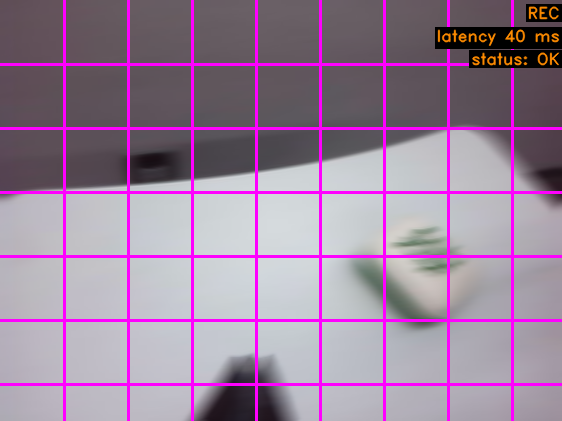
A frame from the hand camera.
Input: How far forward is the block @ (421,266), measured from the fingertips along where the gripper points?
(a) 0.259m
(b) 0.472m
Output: (a) 0.259m
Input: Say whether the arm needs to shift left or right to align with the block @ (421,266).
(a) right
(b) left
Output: (a) right
